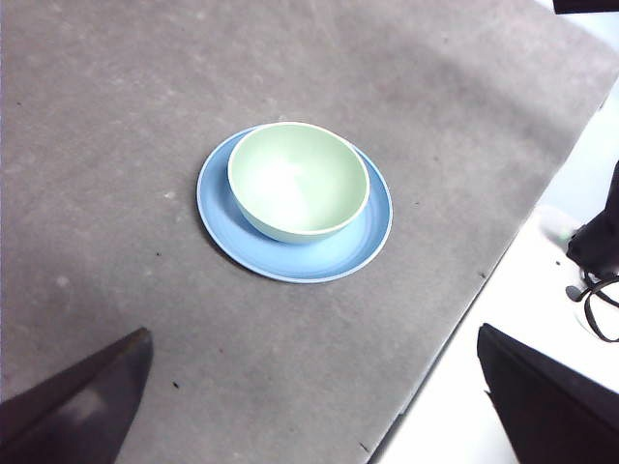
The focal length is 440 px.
to reach the green bowl at (300, 181) do the jaws go right?
no
to reach the plate at (332, 258) do the jaws go right?
yes
find the forward offset of the plate at (332, 258) from the fingertips along the approach axis
11.6 in
